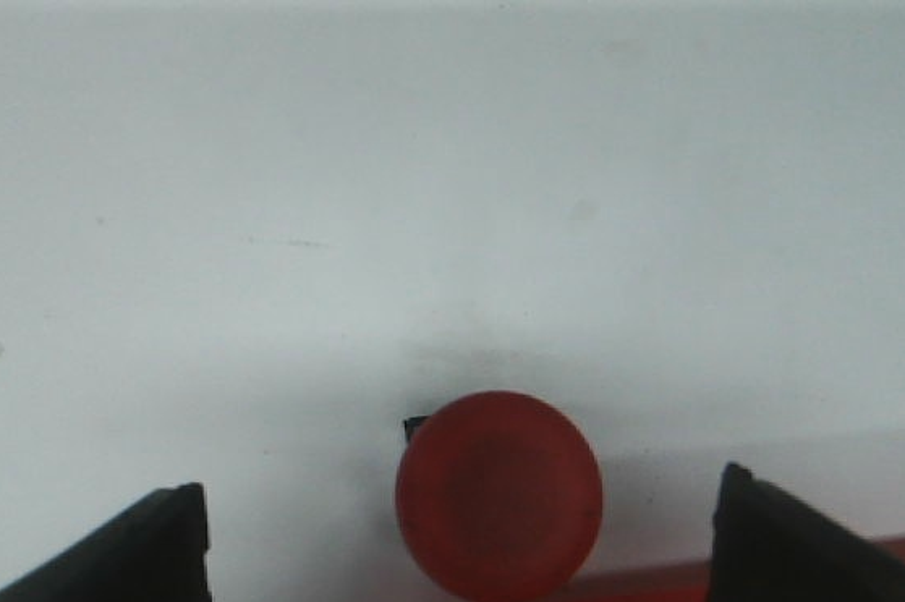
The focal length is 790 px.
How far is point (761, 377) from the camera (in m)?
0.235
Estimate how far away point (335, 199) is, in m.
0.229
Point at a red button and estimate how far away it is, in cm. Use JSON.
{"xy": [499, 481], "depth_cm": 14.8}
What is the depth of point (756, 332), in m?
0.237
